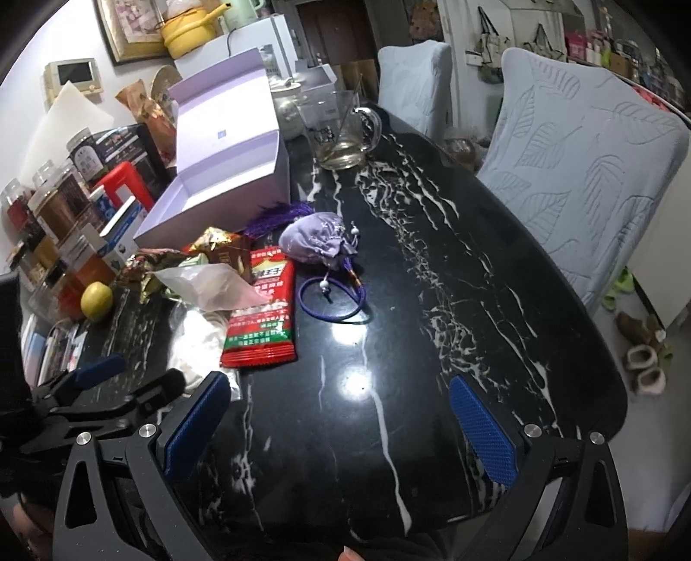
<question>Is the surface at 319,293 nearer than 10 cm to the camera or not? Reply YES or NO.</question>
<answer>NO</answer>
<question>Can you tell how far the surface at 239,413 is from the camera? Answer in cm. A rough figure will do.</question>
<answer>17 cm</answer>
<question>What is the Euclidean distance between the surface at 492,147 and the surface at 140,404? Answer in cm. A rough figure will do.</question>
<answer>71 cm</answer>
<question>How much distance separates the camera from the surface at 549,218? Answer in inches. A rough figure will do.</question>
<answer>14 in</answer>
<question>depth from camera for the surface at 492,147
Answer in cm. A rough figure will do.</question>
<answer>47 cm</answer>
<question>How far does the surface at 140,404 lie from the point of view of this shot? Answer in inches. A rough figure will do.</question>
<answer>4 in</answer>
